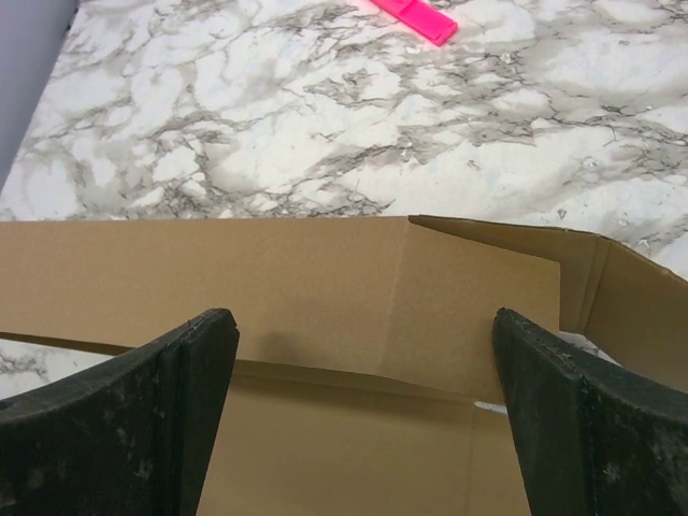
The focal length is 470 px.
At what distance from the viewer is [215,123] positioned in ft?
1.63

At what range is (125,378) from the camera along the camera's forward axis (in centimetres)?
9.1

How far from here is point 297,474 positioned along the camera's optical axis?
0.35 m

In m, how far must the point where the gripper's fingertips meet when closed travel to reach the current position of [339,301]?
0.02

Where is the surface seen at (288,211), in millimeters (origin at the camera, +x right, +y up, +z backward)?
(-49, 42, -424)

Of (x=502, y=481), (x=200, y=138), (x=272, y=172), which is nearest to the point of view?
(x=502, y=481)

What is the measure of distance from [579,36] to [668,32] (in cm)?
6.3

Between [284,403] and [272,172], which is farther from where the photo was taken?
[272,172]

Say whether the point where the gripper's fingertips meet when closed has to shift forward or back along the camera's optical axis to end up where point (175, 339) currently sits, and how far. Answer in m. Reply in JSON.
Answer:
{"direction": "back", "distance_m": 0.032}

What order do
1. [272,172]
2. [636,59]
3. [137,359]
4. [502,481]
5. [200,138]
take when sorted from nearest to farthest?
[137,359], [502,481], [636,59], [272,172], [200,138]

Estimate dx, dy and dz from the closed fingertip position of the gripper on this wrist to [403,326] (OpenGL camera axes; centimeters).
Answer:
(1.4, -0.3, -0.3)

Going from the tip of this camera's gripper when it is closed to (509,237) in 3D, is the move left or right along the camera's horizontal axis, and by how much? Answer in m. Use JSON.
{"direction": "right", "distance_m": 0.051}

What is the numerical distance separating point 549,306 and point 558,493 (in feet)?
0.26

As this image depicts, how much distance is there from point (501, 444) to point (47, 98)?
2.213 ft

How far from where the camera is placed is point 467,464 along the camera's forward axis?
0.30 meters

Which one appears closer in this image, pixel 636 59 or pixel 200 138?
pixel 636 59

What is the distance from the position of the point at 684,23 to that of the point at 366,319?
1.215 feet

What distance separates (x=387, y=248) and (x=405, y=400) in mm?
201

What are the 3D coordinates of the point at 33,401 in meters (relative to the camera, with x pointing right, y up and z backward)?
(-0.052, -0.024, -0.082)

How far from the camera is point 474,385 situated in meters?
0.15

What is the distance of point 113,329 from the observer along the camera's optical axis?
20.1 cm

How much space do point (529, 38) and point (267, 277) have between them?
0.34 metres

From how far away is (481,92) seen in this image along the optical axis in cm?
38.6

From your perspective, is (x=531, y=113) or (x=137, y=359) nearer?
(x=137, y=359)

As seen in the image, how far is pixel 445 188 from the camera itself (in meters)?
0.37

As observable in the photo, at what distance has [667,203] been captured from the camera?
0.30 metres

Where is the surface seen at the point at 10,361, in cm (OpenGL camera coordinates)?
(-34.3, -10.7, -50.3)
